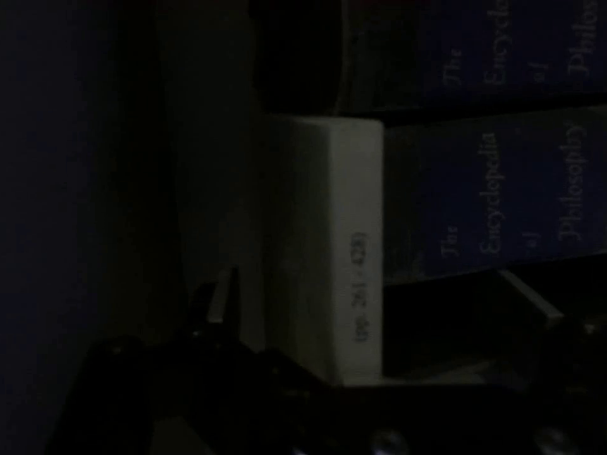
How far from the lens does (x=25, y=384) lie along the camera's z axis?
0.076 m

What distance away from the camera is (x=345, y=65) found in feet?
0.442

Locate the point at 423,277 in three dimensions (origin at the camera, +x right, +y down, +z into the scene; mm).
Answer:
(38, 16, 148)

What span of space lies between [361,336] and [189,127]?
0.265 metres

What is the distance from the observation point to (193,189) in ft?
1.148

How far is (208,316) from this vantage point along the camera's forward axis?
12.2cm

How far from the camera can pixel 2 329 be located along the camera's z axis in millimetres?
71

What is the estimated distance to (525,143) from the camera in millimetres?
151

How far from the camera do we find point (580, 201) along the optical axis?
158 mm

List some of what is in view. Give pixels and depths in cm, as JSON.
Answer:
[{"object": "pale book", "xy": [357, 202], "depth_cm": 11.4}]

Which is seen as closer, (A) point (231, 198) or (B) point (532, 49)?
(B) point (532, 49)

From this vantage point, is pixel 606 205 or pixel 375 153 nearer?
pixel 375 153

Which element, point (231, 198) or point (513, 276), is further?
point (231, 198)

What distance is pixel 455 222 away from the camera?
14.8cm

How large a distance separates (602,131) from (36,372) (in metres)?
0.174

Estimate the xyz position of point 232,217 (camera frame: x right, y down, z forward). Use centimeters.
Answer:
(-5.5, -0.8, 35.5)

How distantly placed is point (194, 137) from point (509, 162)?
0.249 metres

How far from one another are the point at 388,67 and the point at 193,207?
0.243m
